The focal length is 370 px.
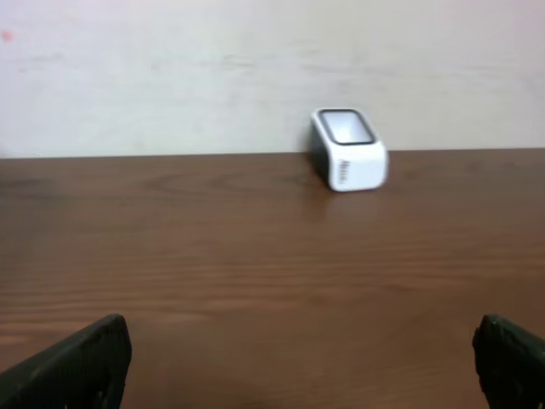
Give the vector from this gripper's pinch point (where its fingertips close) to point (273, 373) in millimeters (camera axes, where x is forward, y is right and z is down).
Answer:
(175, -5, 90)

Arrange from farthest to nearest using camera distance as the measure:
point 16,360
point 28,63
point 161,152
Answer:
point 161,152 → point 28,63 → point 16,360

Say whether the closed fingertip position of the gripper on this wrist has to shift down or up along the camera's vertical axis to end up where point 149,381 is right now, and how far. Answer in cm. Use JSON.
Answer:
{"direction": "down", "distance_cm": 8.9}

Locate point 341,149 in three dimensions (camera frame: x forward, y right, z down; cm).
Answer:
(49.9, 9.5, -7.5)

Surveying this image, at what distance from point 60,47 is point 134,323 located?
39.8 cm

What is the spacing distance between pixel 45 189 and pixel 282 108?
1.150 feet

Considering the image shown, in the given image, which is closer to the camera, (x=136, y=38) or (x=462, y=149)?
(x=136, y=38)

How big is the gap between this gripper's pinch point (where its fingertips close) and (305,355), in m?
0.208

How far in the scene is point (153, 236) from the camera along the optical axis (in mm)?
405

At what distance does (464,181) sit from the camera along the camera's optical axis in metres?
0.590

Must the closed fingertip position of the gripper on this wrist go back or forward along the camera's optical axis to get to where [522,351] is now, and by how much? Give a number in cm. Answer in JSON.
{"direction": "back", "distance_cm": 2.6}

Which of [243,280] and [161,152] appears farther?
[161,152]

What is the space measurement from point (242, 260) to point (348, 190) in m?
0.217

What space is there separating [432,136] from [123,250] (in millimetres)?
577

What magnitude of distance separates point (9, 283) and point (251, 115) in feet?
1.278

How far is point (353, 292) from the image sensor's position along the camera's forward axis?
0.347 metres

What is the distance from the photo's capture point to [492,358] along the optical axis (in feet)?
0.261

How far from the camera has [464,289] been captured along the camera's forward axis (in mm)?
360

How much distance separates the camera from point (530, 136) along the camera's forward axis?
2.423 feet

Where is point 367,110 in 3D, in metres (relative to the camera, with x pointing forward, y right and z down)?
(0.634, 0.166, -0.164)

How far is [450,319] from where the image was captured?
32.2 centimetres

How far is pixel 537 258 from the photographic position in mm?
414

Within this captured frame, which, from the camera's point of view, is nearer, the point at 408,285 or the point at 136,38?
the point at 408,285

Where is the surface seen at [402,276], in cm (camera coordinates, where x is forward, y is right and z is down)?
(37.1, 13.4, 7.4)

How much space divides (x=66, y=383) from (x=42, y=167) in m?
0.532

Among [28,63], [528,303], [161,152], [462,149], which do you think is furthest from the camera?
[462,149]

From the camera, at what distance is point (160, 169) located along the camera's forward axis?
543mm
